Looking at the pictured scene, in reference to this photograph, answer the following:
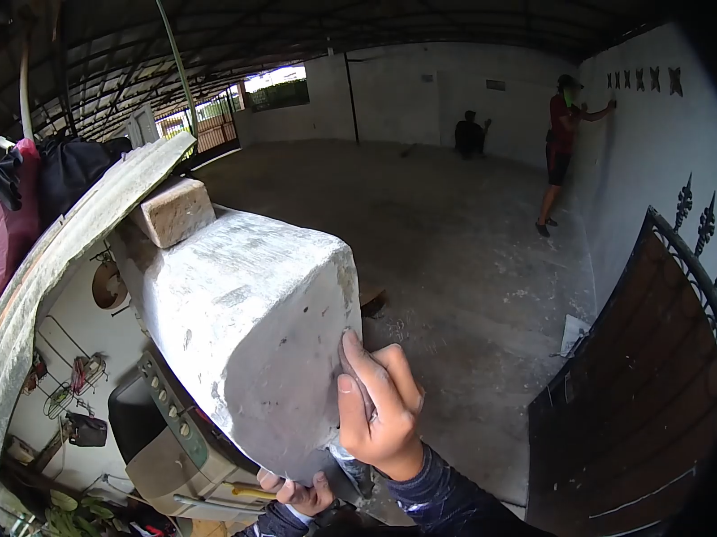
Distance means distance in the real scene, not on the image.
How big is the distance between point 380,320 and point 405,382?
165.4cm

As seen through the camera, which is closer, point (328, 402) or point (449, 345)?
point (328, 402)

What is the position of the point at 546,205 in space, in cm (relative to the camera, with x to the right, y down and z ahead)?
(207.2, -67.9, 245.0)

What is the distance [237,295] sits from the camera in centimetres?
13.9

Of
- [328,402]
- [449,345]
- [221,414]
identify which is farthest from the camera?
[449,345]

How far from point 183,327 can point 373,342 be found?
165.4 centimetres

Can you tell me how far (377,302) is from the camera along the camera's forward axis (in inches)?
77.38

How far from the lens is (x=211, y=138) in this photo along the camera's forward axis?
21.401 feet

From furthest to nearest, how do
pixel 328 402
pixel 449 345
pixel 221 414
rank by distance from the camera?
pixel 449 345 > pixel 328 402 > pixel 221 414

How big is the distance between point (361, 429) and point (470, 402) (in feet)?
5.107

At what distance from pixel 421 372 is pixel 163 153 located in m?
1.648

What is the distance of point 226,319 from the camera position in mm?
131

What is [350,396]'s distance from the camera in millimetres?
203

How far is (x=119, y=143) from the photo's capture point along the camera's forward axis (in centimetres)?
39.0

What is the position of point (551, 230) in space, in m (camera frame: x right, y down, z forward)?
(2.218, -0.429, 2.565)

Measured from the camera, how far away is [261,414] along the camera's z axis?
15.5 cm

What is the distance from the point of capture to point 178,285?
157 mm

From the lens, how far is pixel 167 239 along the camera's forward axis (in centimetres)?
18.6

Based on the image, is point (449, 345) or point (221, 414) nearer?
point (221, 414)

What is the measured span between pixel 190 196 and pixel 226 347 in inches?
5.54

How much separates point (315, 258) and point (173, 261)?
11.8 centimetres

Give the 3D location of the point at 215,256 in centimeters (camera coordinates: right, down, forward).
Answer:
(-9.8, -0.9, 17.2)
